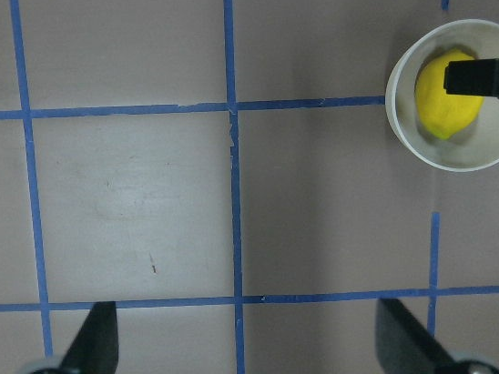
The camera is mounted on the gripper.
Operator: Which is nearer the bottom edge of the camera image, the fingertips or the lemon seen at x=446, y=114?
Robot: The fingertips
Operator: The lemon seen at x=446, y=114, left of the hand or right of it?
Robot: Right
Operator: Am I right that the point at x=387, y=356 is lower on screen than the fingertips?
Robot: Yes
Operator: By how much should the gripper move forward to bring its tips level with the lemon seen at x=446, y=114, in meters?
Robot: 0.286 m
